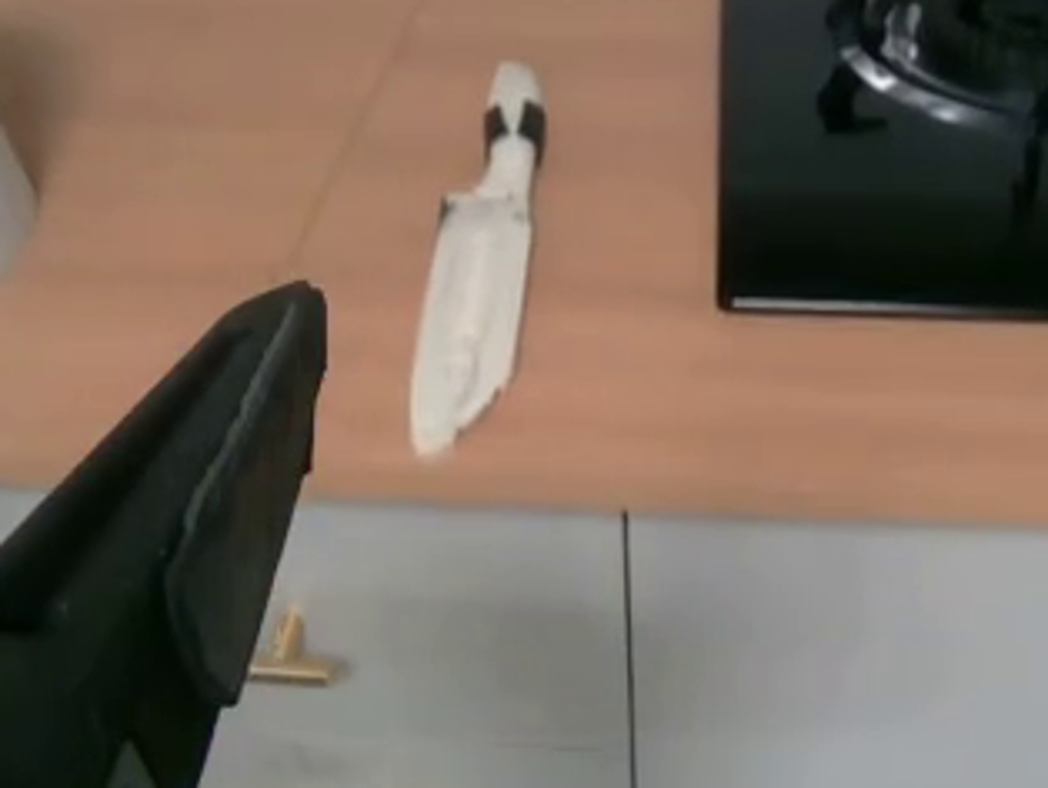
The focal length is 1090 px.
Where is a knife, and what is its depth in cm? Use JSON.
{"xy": [488, 225], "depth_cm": 47.6}
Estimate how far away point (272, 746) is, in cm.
55.5
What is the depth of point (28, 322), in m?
0.452
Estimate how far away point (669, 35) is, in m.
0.644
